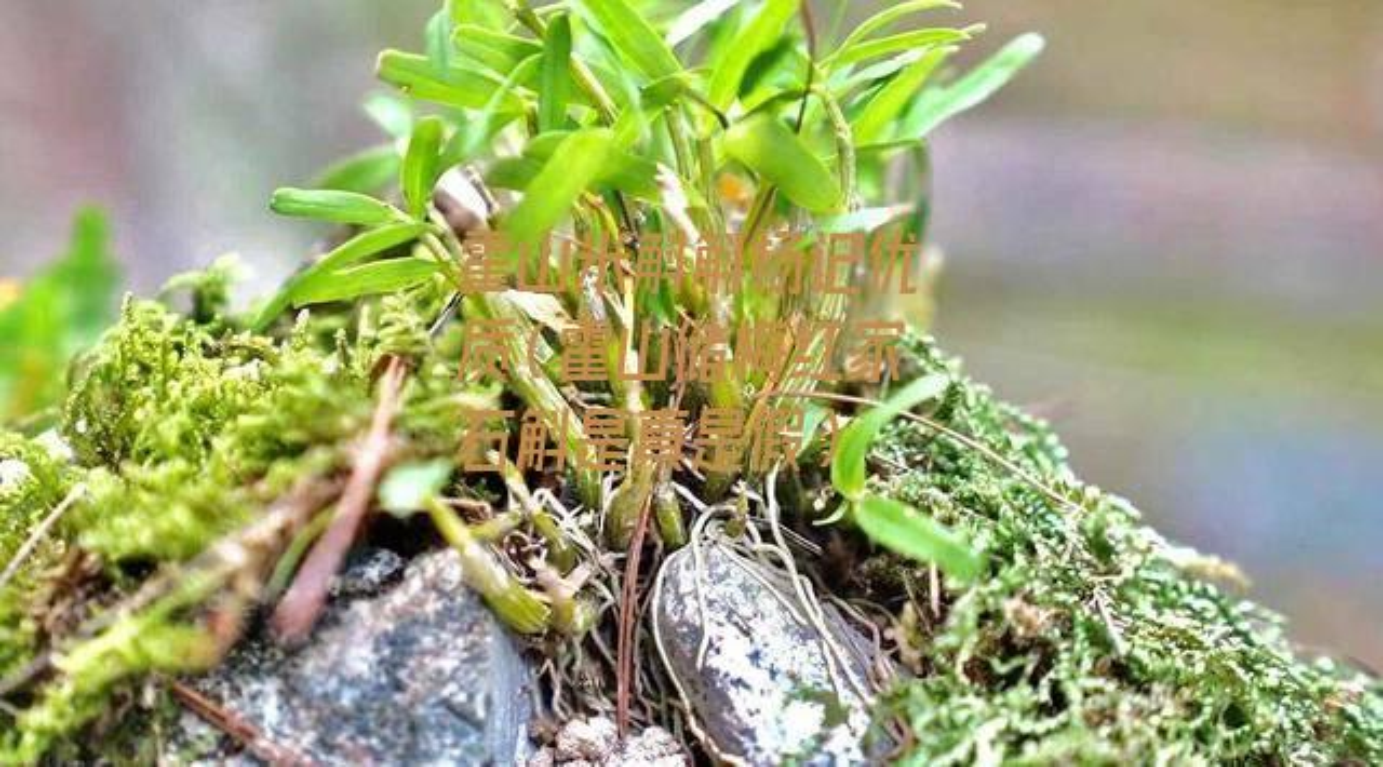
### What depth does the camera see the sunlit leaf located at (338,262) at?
32.5 centimetres

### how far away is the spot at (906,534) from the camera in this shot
30.0 centimetres

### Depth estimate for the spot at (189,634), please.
29.1 centimetres

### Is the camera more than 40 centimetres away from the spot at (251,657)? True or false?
False

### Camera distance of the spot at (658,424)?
33.2 centimetres

